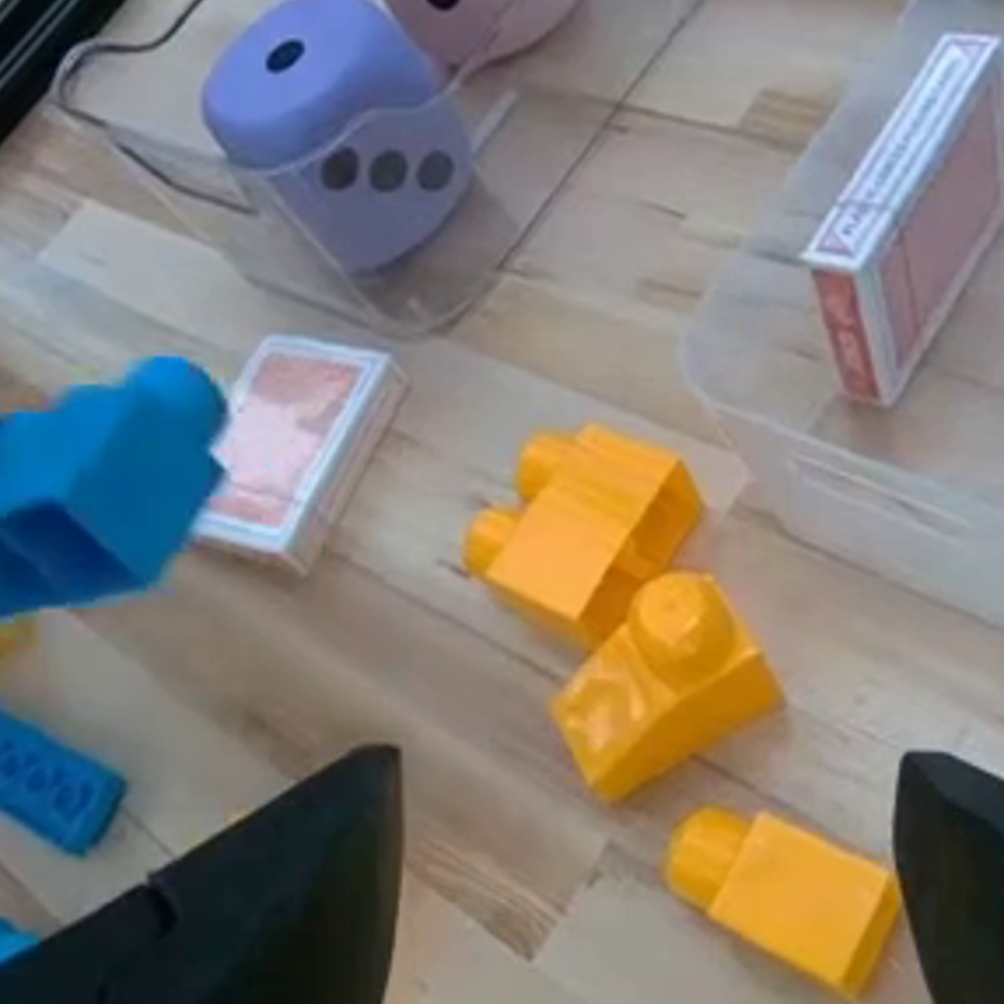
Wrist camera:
**Question:** Which way, closer to the camera or farther from it, must the blue block at <36, 522> be carried to arrive at the purple die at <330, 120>?
Options: closer | farther
**Answer:** farther

**Question:** Does the blue block at <36, 522> need to move down or up in the image so that it reaches the purple die?
Options: up | down
**Answer:** up

**Question:** Is the purple die narrower than 8 cm or not?
Options: Yes | No
**Answer:** No

**Question:** For a robot that picked up the blue block at <36, 522>, which way would it carry it to reach the purple die, left or right in the frame?
Options: left | right
**Answer:** right

